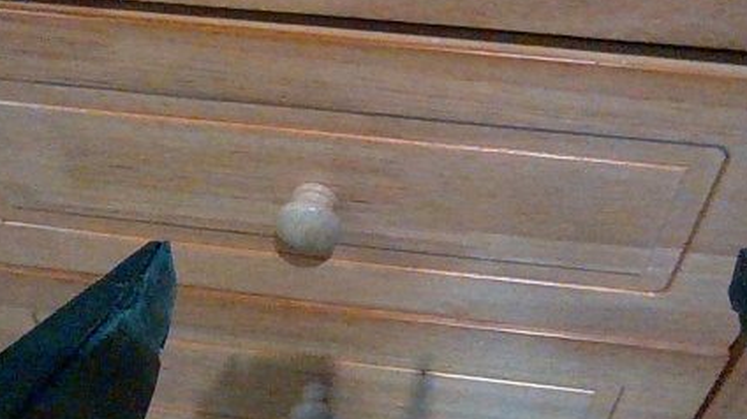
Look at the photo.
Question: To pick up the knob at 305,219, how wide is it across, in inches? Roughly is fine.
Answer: 1

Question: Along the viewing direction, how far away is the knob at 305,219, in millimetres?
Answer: 275

